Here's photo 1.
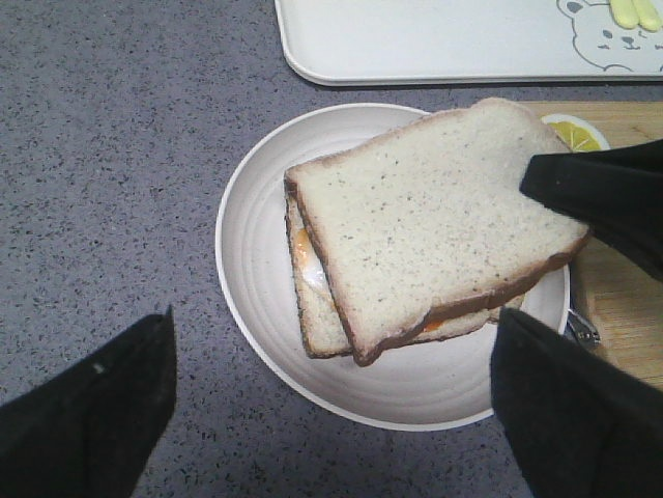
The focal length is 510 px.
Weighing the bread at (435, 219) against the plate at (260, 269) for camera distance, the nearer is the bread.
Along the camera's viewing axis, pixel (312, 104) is 36.0 centimetres out.
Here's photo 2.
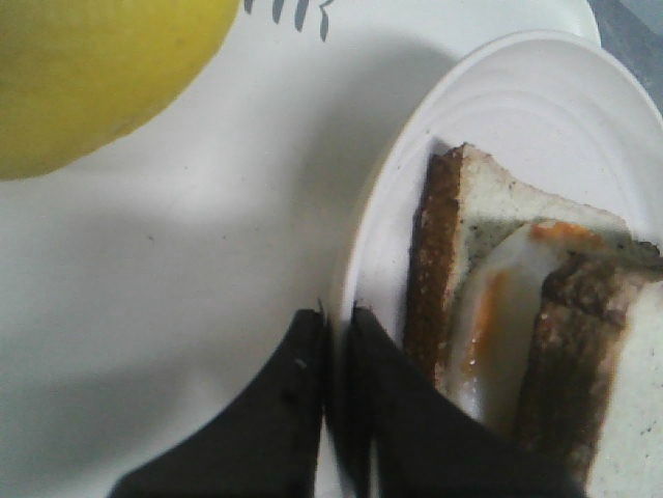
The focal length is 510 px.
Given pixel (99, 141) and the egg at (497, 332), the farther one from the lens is the egg at (497, 332).
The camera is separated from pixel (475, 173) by 14.9 centimetres.
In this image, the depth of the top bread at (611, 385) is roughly 12.1 centimetres.
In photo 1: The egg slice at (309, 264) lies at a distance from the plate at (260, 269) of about 3.3 centimetres.
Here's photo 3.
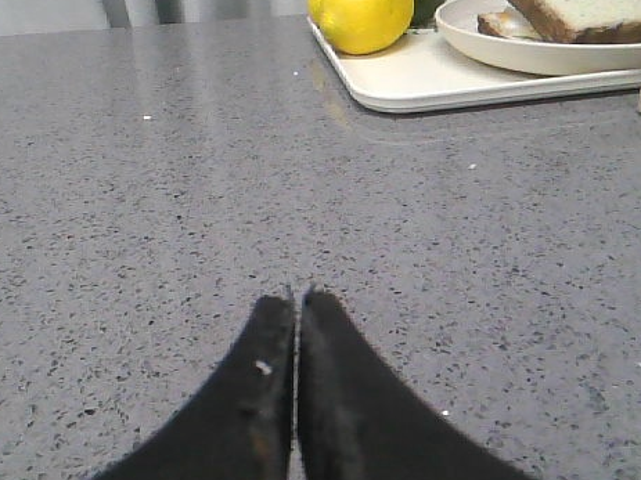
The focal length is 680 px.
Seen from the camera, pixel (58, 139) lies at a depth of 41.2 centimetres.
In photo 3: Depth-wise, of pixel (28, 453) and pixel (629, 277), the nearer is pixel (28, 453).
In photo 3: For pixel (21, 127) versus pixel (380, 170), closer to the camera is pixel (380, 170).
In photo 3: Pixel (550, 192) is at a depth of 31.9 centimetres.
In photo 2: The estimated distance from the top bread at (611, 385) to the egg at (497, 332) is 2.9 centimetres.
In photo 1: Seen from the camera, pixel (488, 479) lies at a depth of 25.6 centimetres.
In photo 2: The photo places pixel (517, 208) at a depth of 15.6 centimetres.
